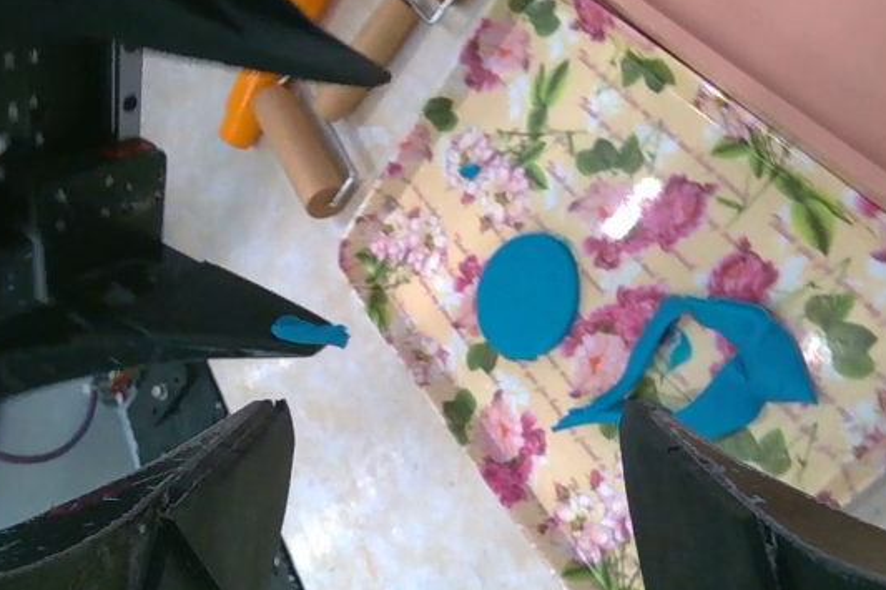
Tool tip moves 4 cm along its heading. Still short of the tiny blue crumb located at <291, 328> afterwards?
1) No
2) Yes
2) Yes
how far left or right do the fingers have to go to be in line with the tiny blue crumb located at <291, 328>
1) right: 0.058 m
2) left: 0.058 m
2) left: 0.058 m
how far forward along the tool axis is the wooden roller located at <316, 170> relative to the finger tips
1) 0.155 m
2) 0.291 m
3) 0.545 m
2) 0.291 m
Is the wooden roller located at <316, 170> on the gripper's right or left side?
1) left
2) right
1) left
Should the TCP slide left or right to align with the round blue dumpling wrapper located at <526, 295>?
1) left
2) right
2) right
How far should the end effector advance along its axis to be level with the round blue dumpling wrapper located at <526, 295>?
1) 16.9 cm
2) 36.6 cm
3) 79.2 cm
1) 16.9 cm
